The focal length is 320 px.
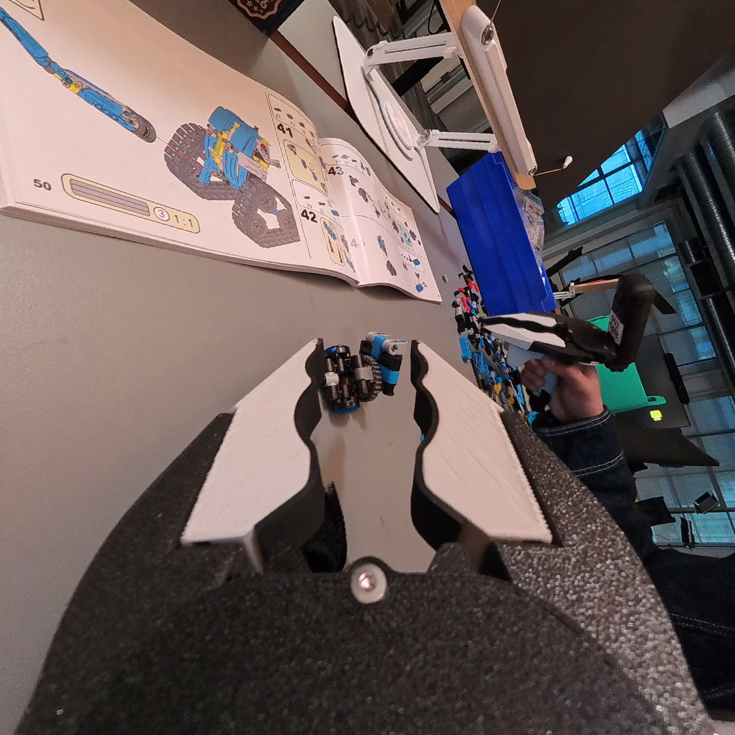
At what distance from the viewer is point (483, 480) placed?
0.237 feet

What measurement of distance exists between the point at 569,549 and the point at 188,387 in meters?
0.133

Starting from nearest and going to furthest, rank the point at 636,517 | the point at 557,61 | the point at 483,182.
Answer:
1. the point at 557,61
2. the point at 636,517
3. the point at 483,182

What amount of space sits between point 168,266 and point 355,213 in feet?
0.545

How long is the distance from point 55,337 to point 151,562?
87 mm

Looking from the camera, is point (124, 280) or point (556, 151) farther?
point (556, 151)

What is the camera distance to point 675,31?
376mm

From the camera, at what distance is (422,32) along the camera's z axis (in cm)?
304.3

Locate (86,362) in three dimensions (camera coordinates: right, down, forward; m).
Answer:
(-0.092, -0.002, 0.107)

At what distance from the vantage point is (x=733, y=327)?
464.5 cm

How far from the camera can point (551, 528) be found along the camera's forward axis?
6.2 cm

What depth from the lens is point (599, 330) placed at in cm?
42.4

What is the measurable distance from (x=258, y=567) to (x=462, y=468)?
0.160 feet

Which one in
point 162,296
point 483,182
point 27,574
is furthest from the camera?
point 483,182

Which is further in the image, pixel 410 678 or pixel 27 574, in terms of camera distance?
pixel 27 574

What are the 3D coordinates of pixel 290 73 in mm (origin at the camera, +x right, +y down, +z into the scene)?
(-62, -240, 271)

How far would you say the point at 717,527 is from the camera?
15.220ft

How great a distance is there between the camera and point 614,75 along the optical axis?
386 mm

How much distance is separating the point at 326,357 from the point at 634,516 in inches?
19.61

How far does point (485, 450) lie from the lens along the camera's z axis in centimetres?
8.0

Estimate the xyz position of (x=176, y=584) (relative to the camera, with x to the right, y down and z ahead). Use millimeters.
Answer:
(-32, 37, 54)

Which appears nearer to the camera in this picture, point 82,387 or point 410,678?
point 410,678

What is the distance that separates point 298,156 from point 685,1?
486 mm
